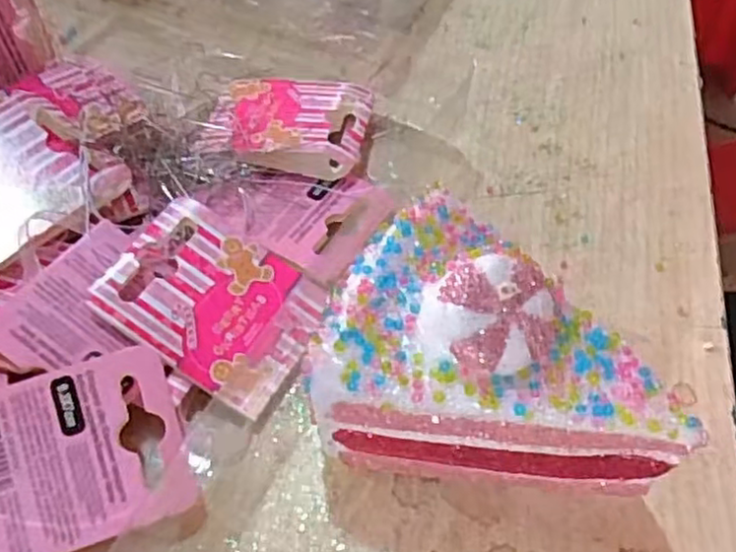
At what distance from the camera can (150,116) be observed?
0.251 metres

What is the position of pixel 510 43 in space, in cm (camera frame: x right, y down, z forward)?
(6.1, -9.8, 29.4)

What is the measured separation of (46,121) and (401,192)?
119mm

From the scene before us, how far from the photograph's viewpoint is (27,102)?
0.231 metres

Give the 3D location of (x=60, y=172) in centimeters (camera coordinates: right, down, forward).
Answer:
(-9.6, -3.2, 22.1)

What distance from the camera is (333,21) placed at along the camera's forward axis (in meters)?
0.295

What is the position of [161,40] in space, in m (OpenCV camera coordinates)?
(-0.086, -0.098, 0.294)

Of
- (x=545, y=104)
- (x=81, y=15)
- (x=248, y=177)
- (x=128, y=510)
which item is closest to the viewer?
(x=128, y=510)

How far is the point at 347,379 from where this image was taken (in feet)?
0.503

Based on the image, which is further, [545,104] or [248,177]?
[545,104]

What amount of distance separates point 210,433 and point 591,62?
0.210 m

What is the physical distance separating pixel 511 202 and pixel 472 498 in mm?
106

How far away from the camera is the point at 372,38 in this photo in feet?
0.959

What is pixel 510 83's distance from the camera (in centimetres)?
28.1

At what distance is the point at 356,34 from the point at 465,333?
186 millimetres

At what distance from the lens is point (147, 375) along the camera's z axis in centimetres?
18.7

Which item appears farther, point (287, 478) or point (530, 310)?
point (287, 478)

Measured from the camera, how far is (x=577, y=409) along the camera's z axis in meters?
0.149

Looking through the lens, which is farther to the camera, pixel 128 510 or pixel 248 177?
pixel 248 177

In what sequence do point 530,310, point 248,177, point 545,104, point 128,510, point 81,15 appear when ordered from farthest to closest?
1. point 81,15
2. point 545,104
3. point 248,177
4. point 128,510
5. point 530,310

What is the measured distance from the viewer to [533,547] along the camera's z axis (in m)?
0.180

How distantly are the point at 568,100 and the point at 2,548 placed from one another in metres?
0.239
